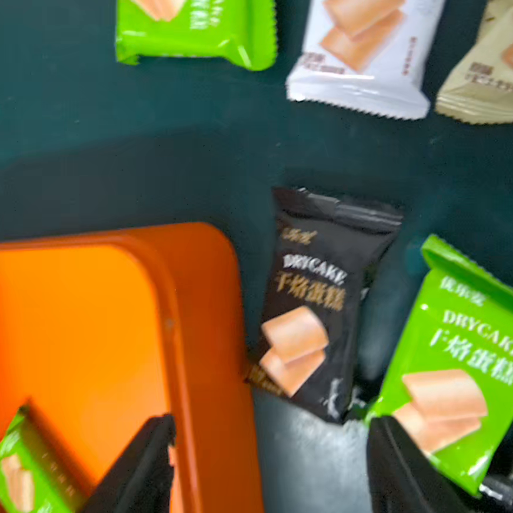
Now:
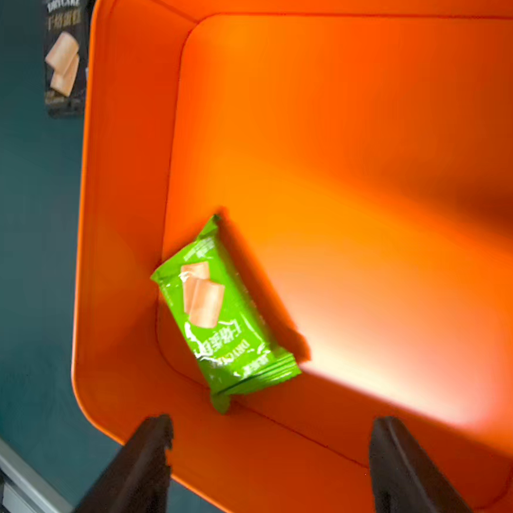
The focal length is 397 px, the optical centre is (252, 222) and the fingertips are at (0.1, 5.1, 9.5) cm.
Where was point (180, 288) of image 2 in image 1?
[4, 480]
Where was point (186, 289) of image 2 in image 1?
[8, 480]
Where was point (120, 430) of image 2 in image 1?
out of view
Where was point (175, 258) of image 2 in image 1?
out of view
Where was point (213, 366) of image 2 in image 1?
out of view
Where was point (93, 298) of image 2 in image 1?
out of view
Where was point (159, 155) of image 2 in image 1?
out of view
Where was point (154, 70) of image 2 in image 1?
out of view
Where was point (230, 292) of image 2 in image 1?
[37, 474]
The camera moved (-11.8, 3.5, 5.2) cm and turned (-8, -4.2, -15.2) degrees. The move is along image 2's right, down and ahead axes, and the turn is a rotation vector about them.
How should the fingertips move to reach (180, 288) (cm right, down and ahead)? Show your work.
Match in image 1: (4, 480)
Lens distortion: small
With the camera's turn undone = (4, 480) rotated by (8, 4.2, 15.2) degrees = (11, 338)
Parallax in x = 11 − 180 = -169 px
Pixels from centre = 11 − 252 = -241 px
Depth = (focal length × move right − pixels from centre × move ahead) ÷ parallax = (397 × (-11.8) − (-241) × 5.2) ÷ (-169) = (-4684.6 − (-1253.2)) ÷ (-169) = -3431.4 ÷ (-169) = 20.3 cm
Right of the camera ≈ -3.7 cm
Down from the camera ≈ 3.1 cm
From the fingertips = (right, down, depth) − fingertips = (-3.7, 3.1, 20.3) − (0.1, 5.1, 9.5) = (-3.8, -2.0, 10.8) cm
Between the fingers? no
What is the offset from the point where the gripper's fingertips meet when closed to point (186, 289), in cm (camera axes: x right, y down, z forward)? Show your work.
Match in image 1: (8, 480)
Lens distortion: small
With the camera's turn undone = (8, 480) rotated by (8, 4.2, 15.2) degrees = (15, 339)
Parallax in x = 15 − 186 = -171 px
Pixels from centre = 15 − 252 = -237 px
Depth = (focal length × move right − pixels from centre × move ahead) ÷ parallax = (397 × (-11.8) − (-237) × 5.2) ÷ (-171) = (-4684.6 − (-1232.4)) ÷ (-171) = -3452.2 ÷ (-171) = 20.2 cm
Right of the camera ≈ -3.4 cm
Down from the camera ≈ 3.2 cm
From the fingertips = (right, down, depth) − fingertips = (-3.4, 3.2, 20.2) − (0.1, 5.1, 9.5) = (-3.5, -1.9, 10.7) cm
Between the fingers? no
